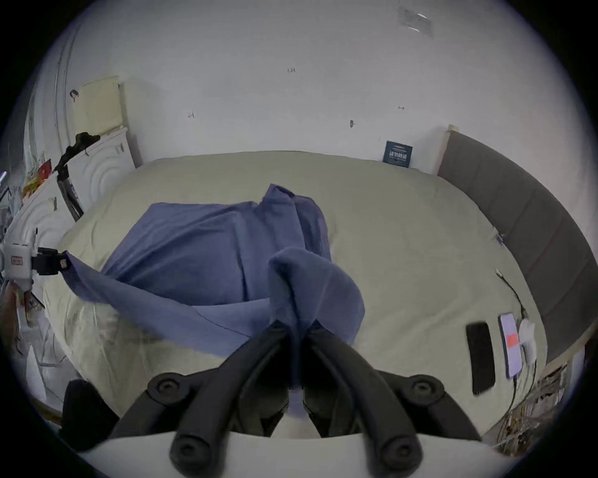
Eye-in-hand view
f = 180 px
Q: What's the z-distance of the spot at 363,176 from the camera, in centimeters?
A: 66.5 cm
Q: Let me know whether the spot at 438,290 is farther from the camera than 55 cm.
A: No
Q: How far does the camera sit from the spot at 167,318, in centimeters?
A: 20.0 cm
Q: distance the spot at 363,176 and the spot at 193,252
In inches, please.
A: 25.7 in
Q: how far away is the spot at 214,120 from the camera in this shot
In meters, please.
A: 0.835 m
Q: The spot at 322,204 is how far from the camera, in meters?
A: 0.479 m
